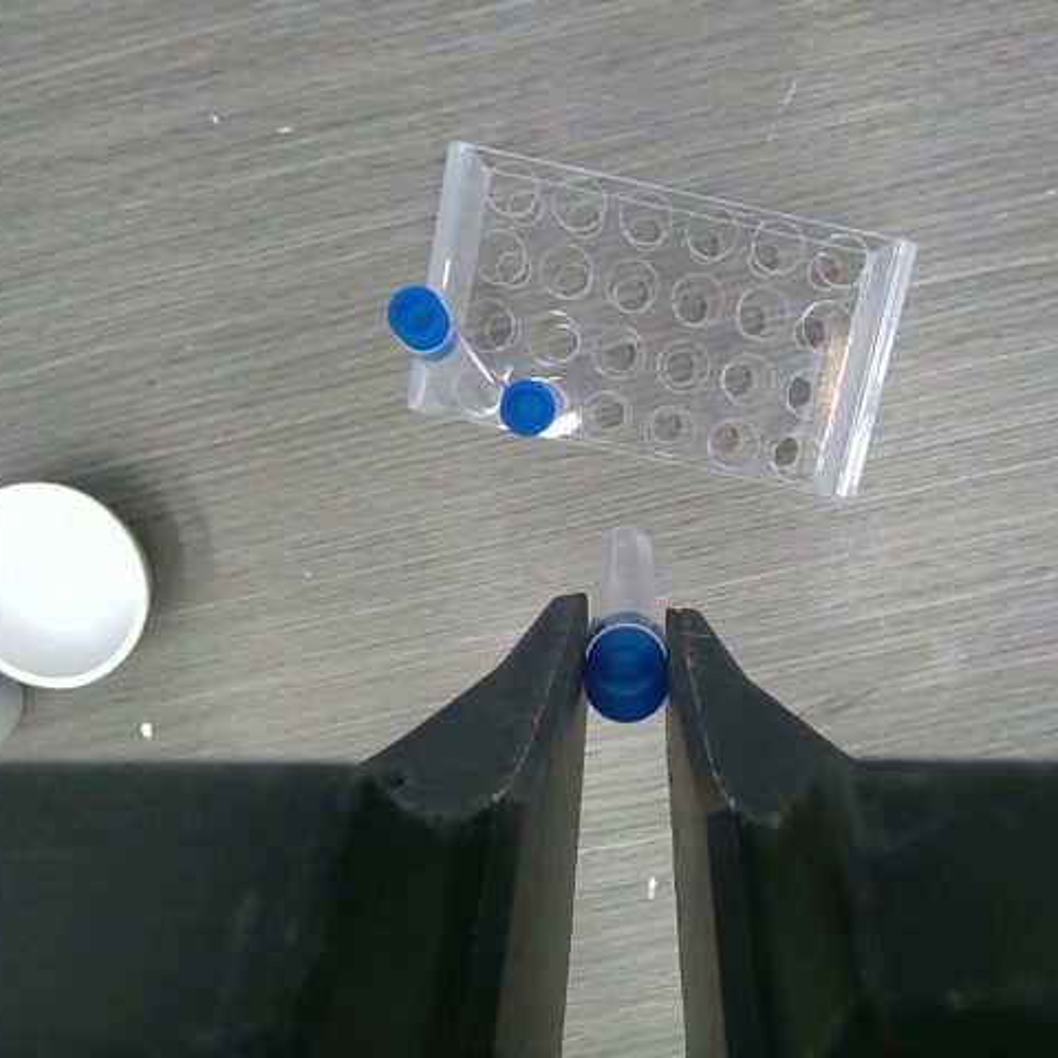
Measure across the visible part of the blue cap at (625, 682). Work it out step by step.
Real size ≈ 1.4 cm
Edges: (625, 627), (625, 721)
Size in the image = 721 - 627 = 94 px
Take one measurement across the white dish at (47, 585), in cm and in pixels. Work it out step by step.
Real size ≈ 6.4 cm
Edges: (45, 483), (45, 686)
Size in the image = 686 - 483 = 203 px
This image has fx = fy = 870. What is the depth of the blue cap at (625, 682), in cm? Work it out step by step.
Depth = focal length × real size / size in the image = 870 × 1.4 / 94 = 13.0 cm
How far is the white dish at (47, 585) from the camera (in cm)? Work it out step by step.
Depth = focal length × real size / size in the image = 870 × 6.4 / 203 = 27.4 cm
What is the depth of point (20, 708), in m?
0.29
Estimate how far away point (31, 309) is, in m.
0.27
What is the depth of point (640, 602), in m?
0.14
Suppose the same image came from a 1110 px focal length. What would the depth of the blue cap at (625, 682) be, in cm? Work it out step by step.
Depth = focal length × real size / size in the image = 1110 × 1.4 / 94 = 16.5 cm
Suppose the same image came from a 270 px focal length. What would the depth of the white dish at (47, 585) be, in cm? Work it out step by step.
Depth = focal length × real size / size in the image = 270 × 6.4 / 203 = 8.5 cm
